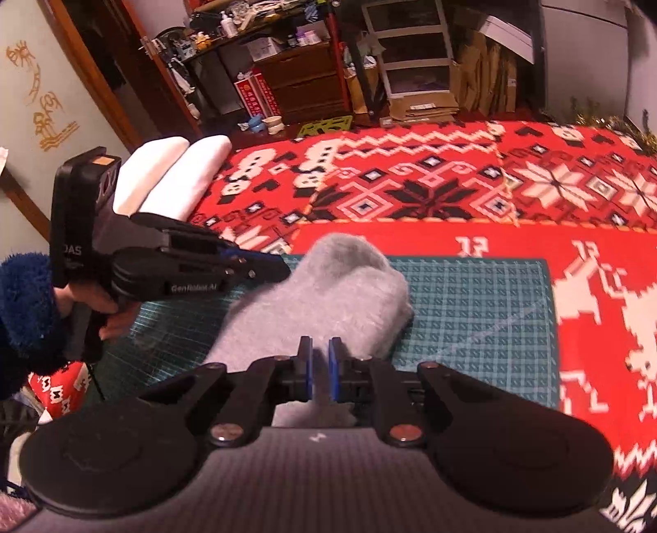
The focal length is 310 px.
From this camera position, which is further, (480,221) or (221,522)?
(480,221)

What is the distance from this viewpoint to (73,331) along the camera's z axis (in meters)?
0.17

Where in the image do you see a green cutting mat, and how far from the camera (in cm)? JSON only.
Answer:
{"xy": [485, 311], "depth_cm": 19.9}

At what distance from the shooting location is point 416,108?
4.620 ft

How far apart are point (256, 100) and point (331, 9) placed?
930mm

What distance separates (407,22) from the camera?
1.24m

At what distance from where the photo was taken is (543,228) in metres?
0.22

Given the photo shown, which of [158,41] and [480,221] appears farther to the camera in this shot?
[158,41]

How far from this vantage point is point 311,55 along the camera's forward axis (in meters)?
1.40

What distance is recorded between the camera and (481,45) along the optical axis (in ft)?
3.35

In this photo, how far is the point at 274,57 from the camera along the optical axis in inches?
58.22

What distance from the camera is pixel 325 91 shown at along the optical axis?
5.116 feet

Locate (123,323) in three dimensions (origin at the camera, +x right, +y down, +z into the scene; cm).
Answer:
(-16.0, 4.4, 21.1)

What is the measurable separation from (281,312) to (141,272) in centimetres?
9.8

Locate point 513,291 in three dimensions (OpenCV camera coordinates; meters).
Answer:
(0.149, 0.017, 0.198)

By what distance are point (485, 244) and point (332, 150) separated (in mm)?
273

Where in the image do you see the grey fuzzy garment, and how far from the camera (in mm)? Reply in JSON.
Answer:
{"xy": [328, 295], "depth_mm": 201}

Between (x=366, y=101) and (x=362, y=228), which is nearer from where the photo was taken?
(x=362, y=228)

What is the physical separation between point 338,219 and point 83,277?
24.9 cm

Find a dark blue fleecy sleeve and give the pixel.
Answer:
(24, 311)
